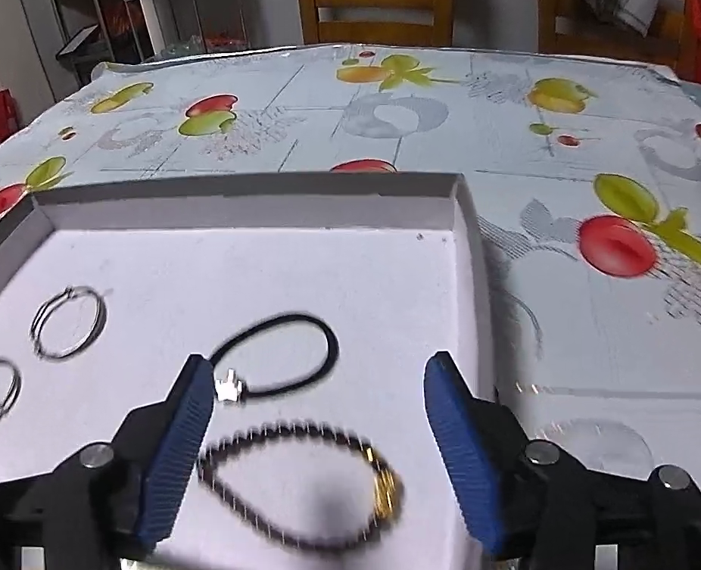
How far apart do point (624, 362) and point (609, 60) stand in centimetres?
42.3

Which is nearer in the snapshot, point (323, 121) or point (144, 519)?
point (144, 519)

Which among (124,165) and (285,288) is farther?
(124,165)

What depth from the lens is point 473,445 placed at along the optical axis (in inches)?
3.39

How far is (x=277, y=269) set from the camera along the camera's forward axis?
24.4 cm

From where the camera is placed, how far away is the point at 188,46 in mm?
1027

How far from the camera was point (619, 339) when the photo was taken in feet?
0.635

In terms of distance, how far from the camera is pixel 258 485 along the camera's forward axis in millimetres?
161

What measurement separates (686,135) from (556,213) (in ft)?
0.677

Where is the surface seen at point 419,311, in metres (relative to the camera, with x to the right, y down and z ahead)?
(0.032, 0.012, 0.215)

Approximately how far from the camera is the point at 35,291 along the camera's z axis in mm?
248

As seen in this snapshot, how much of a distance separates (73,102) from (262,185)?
45.9cm

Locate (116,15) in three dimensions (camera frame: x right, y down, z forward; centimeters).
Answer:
(-124.1, -144.0, 196.9)

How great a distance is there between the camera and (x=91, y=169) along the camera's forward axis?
36.2 centimetres

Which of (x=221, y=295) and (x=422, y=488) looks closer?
(x=422, y=488)

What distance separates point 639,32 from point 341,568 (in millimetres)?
1124

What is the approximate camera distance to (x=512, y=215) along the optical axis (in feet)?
0.869
